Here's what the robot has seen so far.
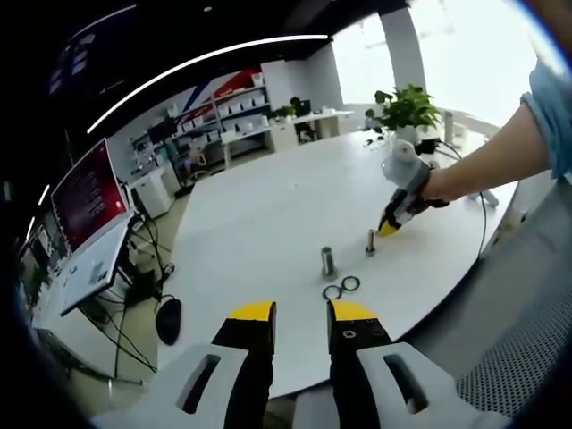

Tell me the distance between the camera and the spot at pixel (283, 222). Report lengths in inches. about 20.4 inches
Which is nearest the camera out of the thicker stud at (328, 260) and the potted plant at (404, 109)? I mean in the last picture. the thicker stud
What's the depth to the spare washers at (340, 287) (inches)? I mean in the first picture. about 12.4 inches
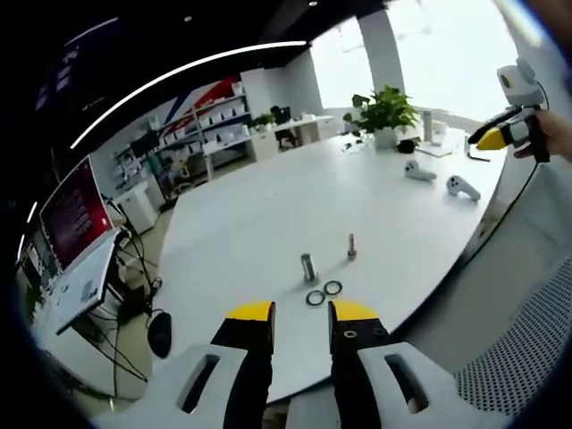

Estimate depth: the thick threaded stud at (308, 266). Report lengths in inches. about 12.7 inches
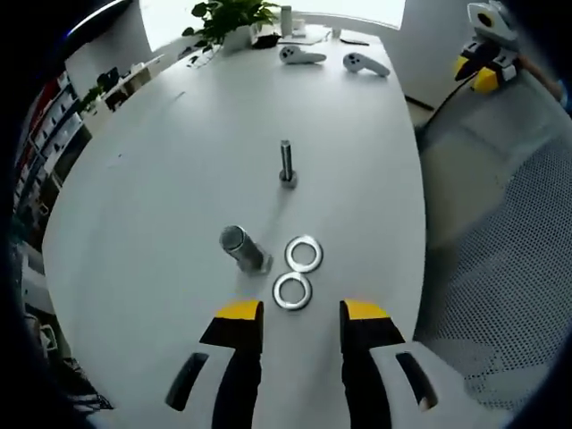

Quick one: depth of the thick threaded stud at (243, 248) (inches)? about 4.8 inches
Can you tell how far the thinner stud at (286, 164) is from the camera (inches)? about 7.1 inches
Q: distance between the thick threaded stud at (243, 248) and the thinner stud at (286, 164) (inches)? about 3.8 inches
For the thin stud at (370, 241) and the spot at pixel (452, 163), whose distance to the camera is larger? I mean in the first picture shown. the spot at pixel (452, 163)
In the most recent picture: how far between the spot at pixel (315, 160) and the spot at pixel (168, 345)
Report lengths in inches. about 11.2 inches
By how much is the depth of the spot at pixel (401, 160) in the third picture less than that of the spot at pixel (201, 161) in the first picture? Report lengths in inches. 151.6 inches
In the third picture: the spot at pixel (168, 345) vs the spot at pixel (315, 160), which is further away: the spot at pixel (315, 160)
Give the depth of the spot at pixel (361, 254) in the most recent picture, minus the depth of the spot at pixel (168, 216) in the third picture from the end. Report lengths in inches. -103.7 inches
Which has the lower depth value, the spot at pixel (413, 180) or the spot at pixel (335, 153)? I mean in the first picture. the spot at pixel (413, 180)
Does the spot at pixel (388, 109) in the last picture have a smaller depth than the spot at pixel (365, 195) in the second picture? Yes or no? yes
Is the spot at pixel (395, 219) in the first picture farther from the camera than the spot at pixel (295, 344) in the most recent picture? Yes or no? yes
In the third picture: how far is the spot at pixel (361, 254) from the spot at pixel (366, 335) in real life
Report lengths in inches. about 4.6 inches
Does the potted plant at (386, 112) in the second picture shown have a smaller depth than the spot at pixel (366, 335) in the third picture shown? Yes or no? no
